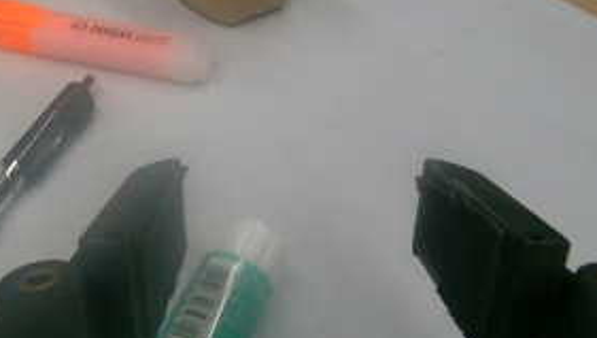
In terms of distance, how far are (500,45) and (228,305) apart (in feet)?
0.831

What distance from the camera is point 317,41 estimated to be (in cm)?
26.2

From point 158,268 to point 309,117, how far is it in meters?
0.149

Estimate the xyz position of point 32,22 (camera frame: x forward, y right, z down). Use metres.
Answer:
(0.204, -0.122, -0.067)

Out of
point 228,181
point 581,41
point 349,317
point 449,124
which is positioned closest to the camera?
point 349,317

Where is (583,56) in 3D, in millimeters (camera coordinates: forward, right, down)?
(312, 183, -72)

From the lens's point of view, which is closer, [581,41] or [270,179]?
[270,179]

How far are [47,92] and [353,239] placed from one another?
0.479ft

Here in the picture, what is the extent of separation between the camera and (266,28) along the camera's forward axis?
0.261m

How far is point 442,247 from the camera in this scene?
0.310 feet

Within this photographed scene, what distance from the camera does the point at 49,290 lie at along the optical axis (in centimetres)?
6.3

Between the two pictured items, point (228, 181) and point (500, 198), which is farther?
point (228, 181)

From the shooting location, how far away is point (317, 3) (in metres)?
0.290

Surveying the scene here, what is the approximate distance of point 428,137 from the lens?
0.748 ft

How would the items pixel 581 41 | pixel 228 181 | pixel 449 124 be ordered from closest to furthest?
pixel 228 181
pixel 449 124
pixel 581 41

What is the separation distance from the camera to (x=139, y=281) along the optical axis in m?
0.071

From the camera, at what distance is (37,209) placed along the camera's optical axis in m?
0.159

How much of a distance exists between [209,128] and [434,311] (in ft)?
0.382

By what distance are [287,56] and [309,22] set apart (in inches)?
1.50

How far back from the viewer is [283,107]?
221mm

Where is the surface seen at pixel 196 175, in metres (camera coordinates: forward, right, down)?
(0.184, -0.041, 0.003)

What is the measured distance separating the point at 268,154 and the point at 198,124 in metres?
0.034

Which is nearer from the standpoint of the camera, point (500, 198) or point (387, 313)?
point (500, 198)
